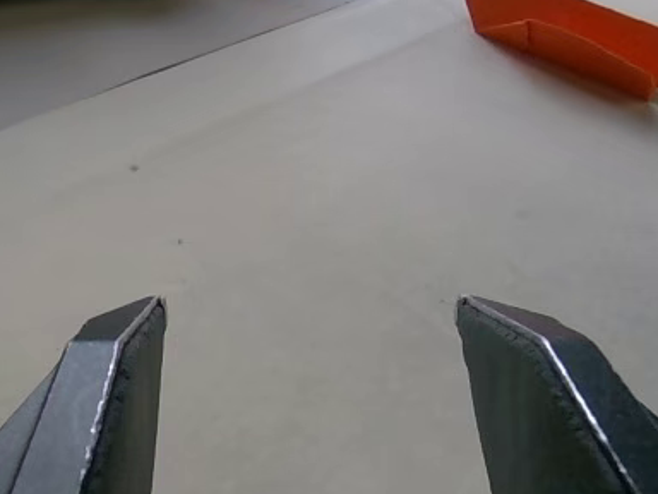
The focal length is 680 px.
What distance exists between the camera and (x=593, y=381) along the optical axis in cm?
7.3

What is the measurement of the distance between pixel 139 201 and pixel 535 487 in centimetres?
22.5

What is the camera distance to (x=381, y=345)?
23.3 centimetres

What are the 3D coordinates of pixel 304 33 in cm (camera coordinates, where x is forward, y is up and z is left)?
(40.3, 12.5, 1.5)

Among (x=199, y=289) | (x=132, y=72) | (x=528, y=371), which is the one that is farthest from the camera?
(x=132, y=72)

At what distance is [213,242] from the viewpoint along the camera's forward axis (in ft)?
0.858

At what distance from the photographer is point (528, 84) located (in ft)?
1.284

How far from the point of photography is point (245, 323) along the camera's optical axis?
23.3cm

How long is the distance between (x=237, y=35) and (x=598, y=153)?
206 mm

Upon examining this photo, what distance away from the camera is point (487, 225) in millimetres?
290

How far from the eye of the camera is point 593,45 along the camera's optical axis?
0.392 meters

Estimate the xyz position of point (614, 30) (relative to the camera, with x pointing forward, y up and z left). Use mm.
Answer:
(391, 119, -156)

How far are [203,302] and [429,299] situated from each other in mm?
83

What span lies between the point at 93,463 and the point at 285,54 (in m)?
0.347

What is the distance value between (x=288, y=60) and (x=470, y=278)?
0.177 m

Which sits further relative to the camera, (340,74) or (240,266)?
(340,74)

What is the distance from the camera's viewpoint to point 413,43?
1.347 feet

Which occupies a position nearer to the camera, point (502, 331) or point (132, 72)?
point (502, 331)

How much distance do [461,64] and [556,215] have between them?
0.135m

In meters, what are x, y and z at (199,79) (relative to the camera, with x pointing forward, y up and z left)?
(0.351, 0.087, 0.068)

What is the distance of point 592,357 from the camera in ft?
0.253

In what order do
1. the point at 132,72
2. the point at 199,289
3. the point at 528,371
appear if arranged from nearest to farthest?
the point at 528,371 < the point at 199,289 < the point at 132,72
